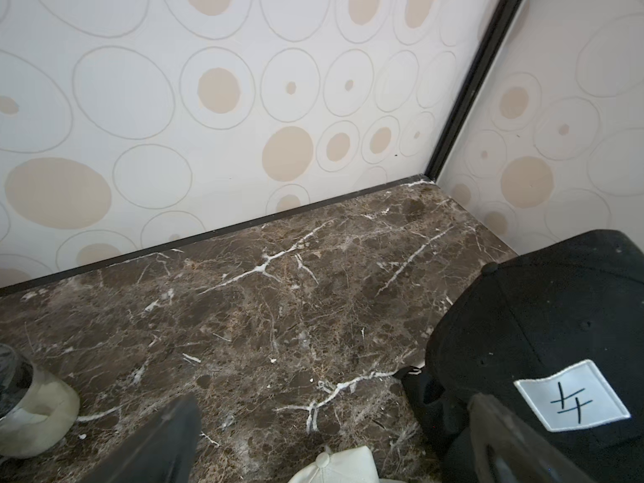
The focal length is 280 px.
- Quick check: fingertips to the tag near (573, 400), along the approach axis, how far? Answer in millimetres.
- approx. 58 millimetres
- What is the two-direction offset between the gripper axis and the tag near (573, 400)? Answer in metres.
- 0.157 metres right / 0.076 metres down
